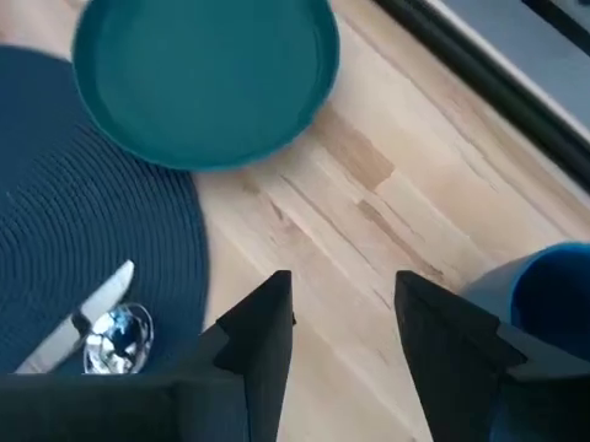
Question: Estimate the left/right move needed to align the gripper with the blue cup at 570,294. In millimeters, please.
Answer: 152 millimetres right.

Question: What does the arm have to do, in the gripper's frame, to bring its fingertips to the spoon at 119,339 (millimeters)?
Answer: 130 millimetres left, 102 millimetres down and 113 millimetres forward.

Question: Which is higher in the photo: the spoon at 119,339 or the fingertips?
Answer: The fingertips.

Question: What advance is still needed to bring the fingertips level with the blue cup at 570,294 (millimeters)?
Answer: Approximately 121 millimetres.

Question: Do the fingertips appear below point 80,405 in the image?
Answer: No.

